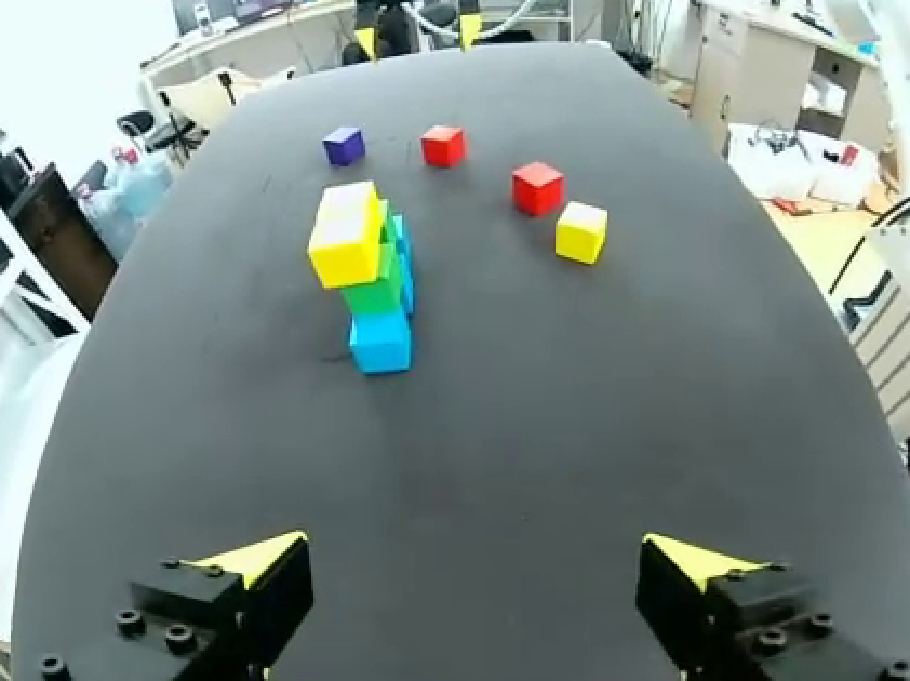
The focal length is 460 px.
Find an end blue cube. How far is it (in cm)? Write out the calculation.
Location: (381, 338)
Opposite edges: (349, 342), (411, 342)
Size in the image = 411 - 349 = 62 px
Real size ≈ 3.7 cm
Depth = focal length · real size / size in the image = 460 · 3.7 / 62 = 27.5 cm
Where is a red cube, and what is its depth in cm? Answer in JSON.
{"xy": [541, 187], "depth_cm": 33.5}
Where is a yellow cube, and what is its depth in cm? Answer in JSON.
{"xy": [578, 241], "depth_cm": 31.0}
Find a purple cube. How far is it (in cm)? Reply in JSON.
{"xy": [344, 148], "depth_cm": 42.0}
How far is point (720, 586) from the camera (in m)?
0.067
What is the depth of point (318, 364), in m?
0.292
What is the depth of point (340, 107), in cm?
54.6
